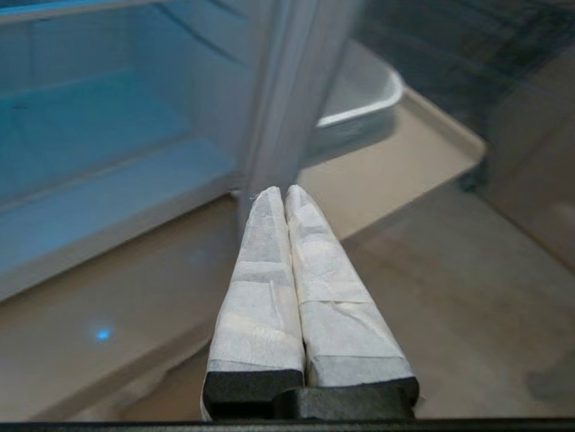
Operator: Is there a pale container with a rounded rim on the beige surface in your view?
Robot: Yes, there is.
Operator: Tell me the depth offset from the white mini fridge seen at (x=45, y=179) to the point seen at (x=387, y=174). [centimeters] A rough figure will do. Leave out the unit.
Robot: 24
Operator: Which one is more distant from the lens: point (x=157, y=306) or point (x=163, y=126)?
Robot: point (x=163, y=126)
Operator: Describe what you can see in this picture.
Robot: My gripper's two fingers, wrapped in whitish tape, point toward what looks like an open fridge with a bluish interior on the left, with a pale container on a beige surface to the right.
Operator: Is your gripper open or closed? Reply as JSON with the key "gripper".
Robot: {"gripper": "closed"}
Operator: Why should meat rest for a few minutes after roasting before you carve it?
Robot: Resting helps the meat hold on to its juices, so it stays moist when it's cut.
